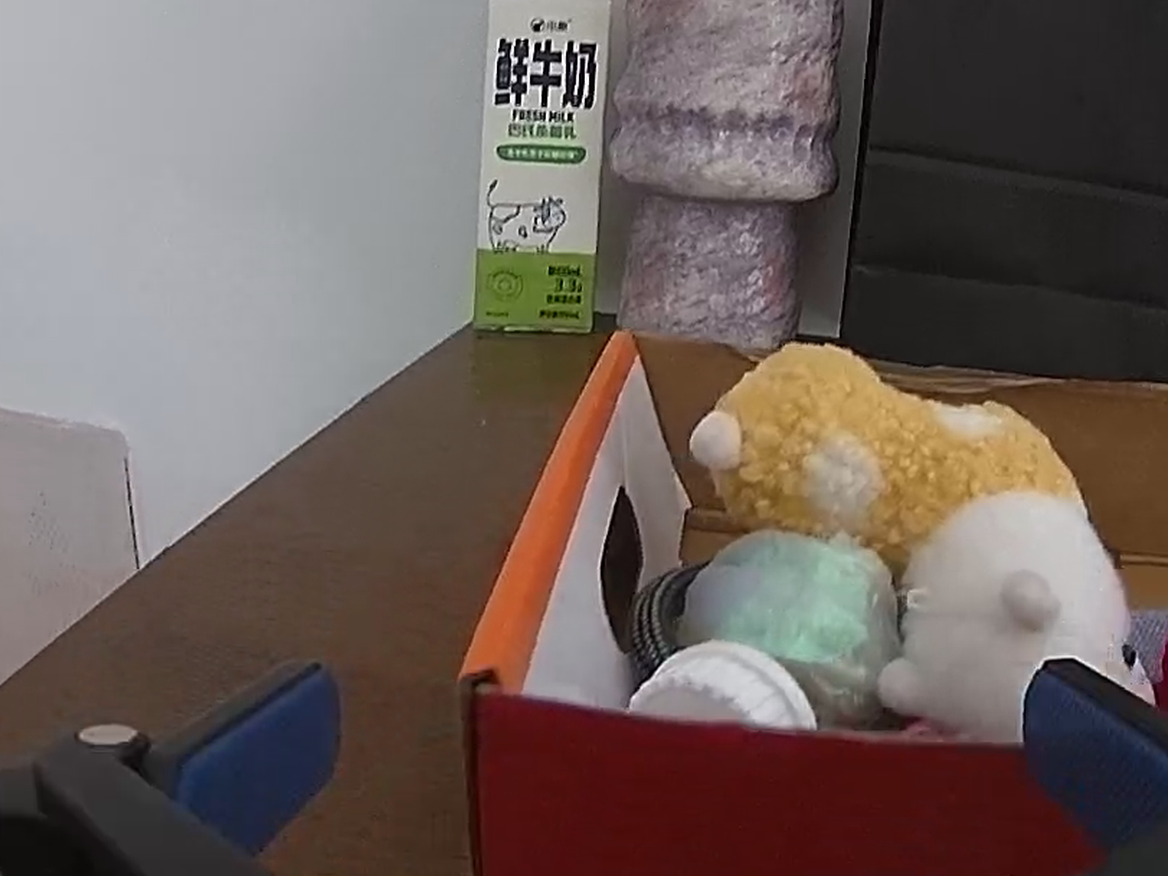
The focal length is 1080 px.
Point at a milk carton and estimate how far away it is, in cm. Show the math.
Location: (543, 162)
Edge pixels: (481, 137), (602, 143)
Size in pixels = sqrt((602 - 481)^2 + (143 - 137)^2) = 121 px
Physical size: about 7.0 cm
Depth = focal length * physical size / size in pixels = 1080 * 7.0 / 121 = 62.5 cm
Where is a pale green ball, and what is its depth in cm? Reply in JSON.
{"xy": [800, 608], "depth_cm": 23.7}
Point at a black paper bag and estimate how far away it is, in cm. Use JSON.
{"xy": [1080, 118], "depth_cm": 54.2}
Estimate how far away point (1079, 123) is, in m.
0.54
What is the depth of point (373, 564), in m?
0.34
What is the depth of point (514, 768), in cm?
15.8
